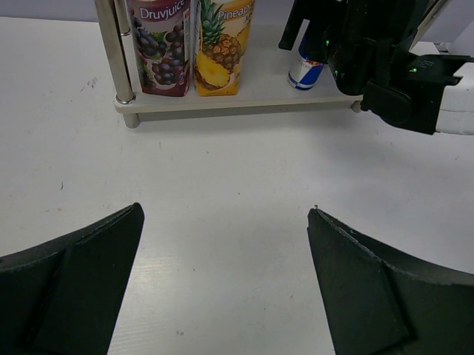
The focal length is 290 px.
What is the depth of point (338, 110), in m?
0.600
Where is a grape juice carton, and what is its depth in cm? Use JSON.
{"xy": [160, 22], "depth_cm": 34.3}
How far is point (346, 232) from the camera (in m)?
0.107
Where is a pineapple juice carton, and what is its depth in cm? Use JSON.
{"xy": [223, 20], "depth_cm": 35.5}
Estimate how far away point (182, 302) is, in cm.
39.6
